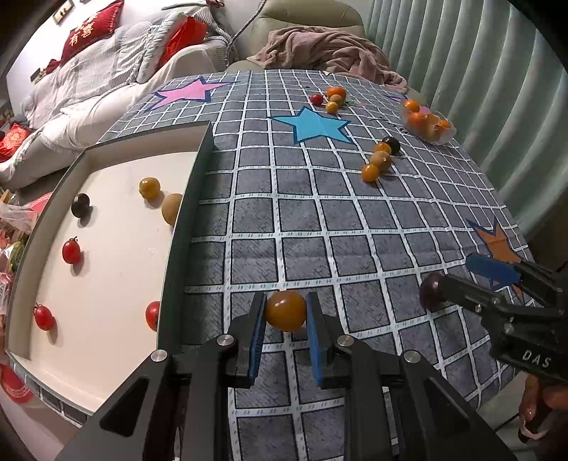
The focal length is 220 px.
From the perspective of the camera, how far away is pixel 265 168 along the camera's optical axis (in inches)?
8.57

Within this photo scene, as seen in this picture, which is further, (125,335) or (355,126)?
(355,126)

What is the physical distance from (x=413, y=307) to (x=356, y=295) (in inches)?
2.00

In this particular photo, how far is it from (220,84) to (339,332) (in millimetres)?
548

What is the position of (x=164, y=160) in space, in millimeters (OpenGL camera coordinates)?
(-145, 98, -218)

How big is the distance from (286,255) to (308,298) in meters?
0.058

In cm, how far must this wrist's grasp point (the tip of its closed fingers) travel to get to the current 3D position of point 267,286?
2.3

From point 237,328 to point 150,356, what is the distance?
3.9 cm

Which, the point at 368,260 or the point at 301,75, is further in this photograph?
the point at 301,75

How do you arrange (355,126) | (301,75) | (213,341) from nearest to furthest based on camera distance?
1. (213,341)
2. (355,126)
3. (301,75)

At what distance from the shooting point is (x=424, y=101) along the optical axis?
736mm

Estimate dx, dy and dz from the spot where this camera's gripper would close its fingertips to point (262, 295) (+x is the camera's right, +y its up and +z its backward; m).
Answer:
(-0.012, 0.007, 0.019)

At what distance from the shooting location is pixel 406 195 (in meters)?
0.217

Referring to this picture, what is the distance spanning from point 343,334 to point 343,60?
41.84 inches

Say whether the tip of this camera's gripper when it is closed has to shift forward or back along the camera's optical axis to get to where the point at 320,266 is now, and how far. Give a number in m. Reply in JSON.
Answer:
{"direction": "forward", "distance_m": 0.030}

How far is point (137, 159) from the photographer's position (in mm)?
219

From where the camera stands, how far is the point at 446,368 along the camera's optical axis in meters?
0.117

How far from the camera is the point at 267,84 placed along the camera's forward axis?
0.398 metres

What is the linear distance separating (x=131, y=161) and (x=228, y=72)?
460 mm

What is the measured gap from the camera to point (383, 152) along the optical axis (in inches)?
8.76

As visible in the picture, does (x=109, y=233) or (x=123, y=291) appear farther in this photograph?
(x=109, y=233)

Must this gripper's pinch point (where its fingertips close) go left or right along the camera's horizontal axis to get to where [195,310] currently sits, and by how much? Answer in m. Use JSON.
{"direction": "left", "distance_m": 0.062}

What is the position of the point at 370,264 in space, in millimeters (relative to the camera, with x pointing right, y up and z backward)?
(67, -17, -165)

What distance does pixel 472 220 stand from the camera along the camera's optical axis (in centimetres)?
21.2

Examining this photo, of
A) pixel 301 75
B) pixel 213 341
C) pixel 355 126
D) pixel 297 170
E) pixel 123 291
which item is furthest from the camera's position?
pixel 301 75

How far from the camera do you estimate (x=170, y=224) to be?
157 millimetres

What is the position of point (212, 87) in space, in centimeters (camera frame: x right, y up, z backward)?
(-16.8, 35.1, -38.4)
